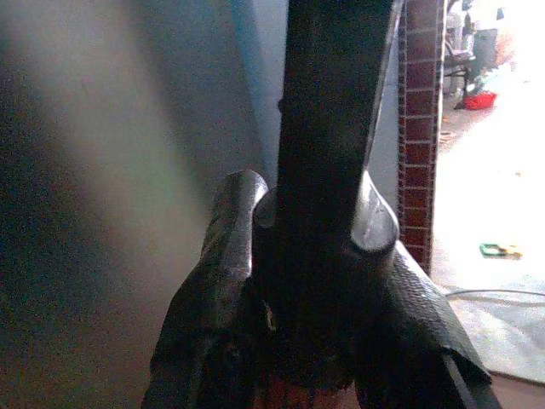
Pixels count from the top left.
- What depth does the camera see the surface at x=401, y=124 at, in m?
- About 0.659 metres from the camera.
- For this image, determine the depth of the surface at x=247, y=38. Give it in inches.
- It's about 27.3 inches away.
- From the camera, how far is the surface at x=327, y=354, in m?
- The camera is 0.062 metres from the surface at x=327, y=354.
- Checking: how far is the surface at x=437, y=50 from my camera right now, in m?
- Roughly 0.579 metres from the viewpoint.
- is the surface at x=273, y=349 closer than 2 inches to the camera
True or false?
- false
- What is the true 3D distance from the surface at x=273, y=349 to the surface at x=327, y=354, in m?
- About 0.010 metres.
